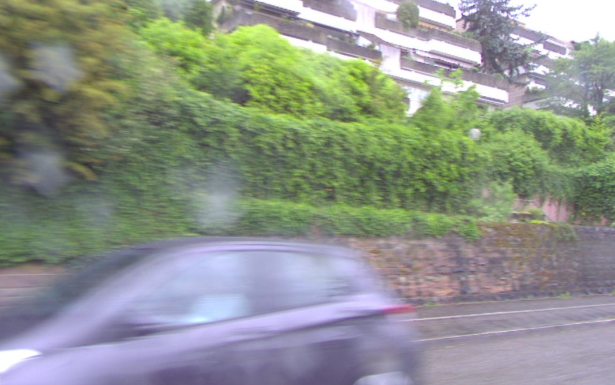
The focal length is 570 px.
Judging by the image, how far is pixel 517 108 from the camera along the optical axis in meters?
21.4

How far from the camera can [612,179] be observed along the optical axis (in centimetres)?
2116

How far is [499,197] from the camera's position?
16.2m

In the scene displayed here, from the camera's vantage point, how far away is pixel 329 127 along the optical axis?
12.7 metres

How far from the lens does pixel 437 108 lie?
14.8m

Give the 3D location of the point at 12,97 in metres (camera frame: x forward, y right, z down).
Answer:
(7.69, -4.20, -1.32)

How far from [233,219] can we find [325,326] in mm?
6549

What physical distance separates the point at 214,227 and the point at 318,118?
3.93 metres

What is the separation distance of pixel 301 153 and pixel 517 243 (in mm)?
6984

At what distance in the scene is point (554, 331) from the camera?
10.4m

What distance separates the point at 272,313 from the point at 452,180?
1285 cm

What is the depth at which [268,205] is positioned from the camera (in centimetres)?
1098

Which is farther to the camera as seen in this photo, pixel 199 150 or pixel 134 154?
pixel 199 150

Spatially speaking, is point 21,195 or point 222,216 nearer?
point 21,195

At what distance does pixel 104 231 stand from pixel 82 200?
65 cm

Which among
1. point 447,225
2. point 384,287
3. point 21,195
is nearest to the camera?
point 384,287

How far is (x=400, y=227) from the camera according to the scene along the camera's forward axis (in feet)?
43.2

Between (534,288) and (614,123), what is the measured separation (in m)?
11.9

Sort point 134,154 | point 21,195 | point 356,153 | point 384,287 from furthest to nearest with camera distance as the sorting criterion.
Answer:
point 356,153, point 134,154, point 21,195, point 384,287

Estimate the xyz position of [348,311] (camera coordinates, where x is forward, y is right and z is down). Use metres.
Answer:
(4.28, 0.30, 0.85)

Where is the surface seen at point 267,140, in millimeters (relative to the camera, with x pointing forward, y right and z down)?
(11702, -828, -1010)

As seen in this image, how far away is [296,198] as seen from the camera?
12.1m
